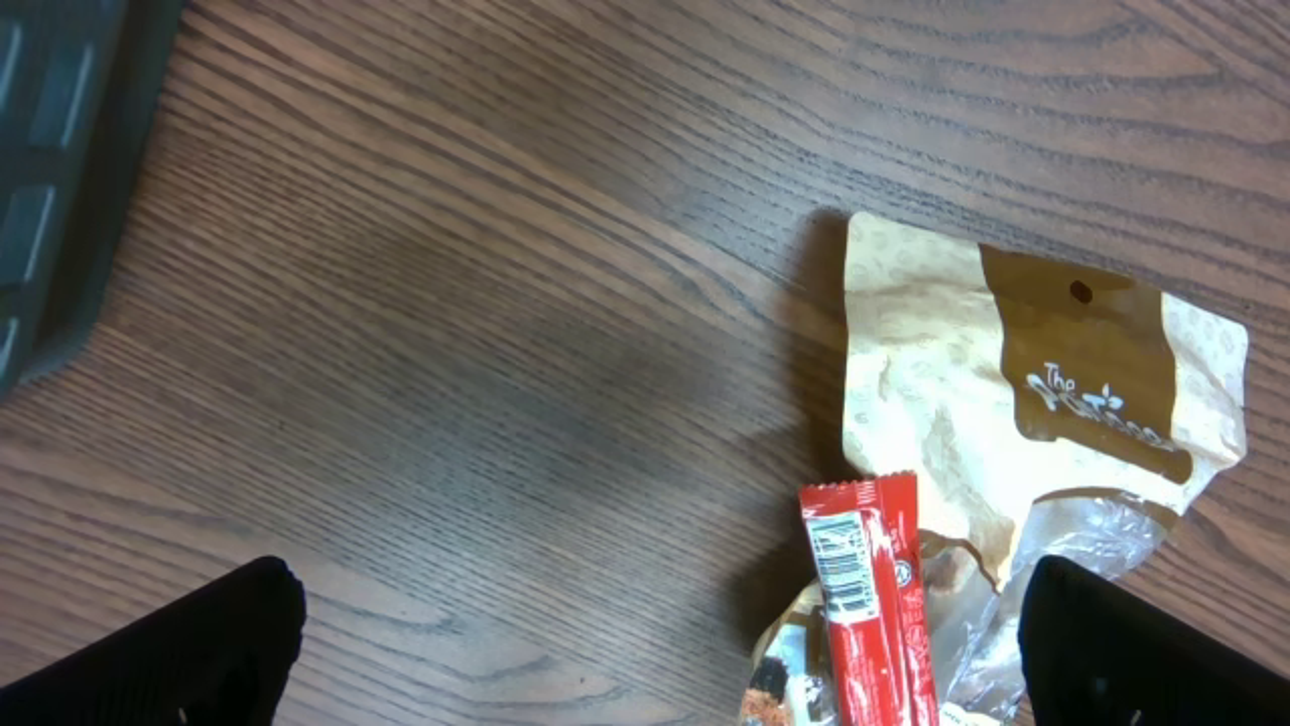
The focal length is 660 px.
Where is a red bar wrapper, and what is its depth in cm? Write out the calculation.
Position in the image: (857, 513)
Endpoints: (826, 608), (923, 599)
Apparent span = √((923 - 826)² + (608 - 599)²) = 97 px
Physical span ≈ 2.9 cm
Depth = focal length · physical span / apparent span = 660 · 2.9 / 97 = 19.7 cm
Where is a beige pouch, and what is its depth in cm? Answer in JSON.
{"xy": [1045, 382], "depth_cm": 18.7}
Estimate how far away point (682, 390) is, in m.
0.224
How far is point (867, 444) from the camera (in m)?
0.192
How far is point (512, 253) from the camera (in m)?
0.212
